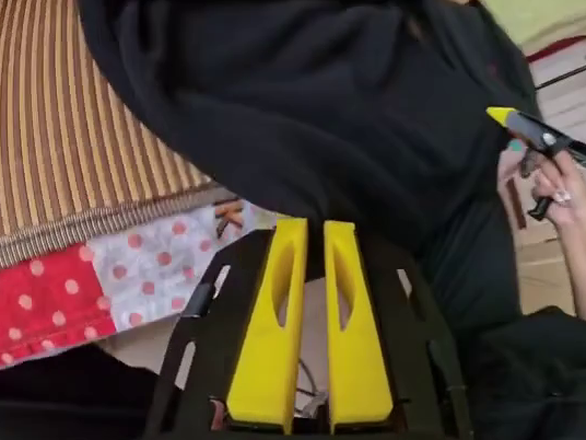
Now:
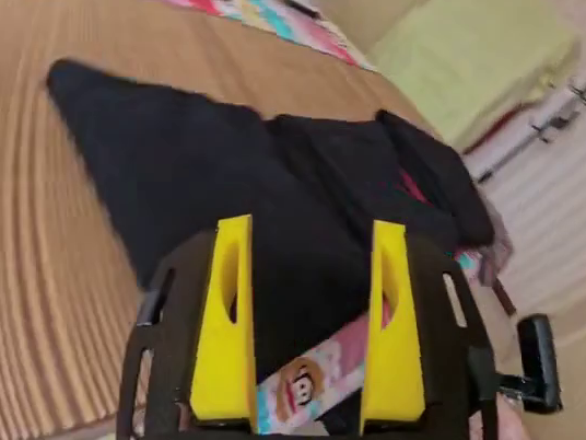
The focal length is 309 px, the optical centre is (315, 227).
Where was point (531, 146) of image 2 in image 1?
[581, 76]
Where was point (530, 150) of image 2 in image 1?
[579, 79]
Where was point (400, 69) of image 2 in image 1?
out of view
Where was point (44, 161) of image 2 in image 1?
out of view
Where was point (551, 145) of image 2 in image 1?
out of view
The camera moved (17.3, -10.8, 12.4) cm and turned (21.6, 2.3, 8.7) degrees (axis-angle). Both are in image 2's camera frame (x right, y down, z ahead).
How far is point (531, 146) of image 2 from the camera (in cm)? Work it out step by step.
Same point in image 1: (581, 76)
Lens distortion: too large to triangulate
Estimated depth ≈ 214.8 cm
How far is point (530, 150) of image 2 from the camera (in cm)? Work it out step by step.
Same point in image 1: (579, 79)
Lens distortion: too large to triangulate
Estimated depth ≈ 216.3 cm
